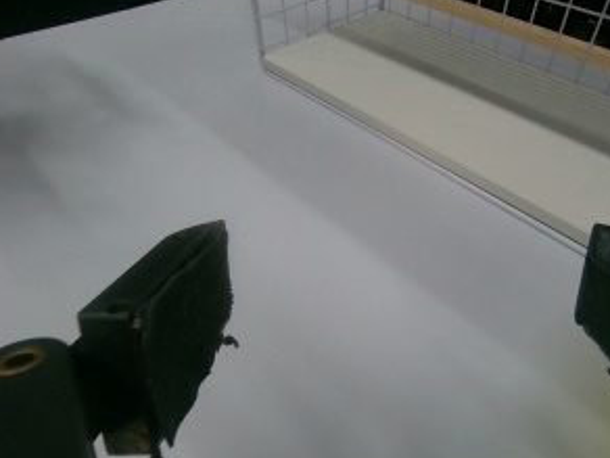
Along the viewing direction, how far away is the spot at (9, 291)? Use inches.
9.9 in

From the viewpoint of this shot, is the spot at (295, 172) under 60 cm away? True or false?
true

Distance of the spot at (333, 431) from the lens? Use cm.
18.6 cm

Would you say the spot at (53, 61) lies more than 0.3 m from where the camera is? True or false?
true

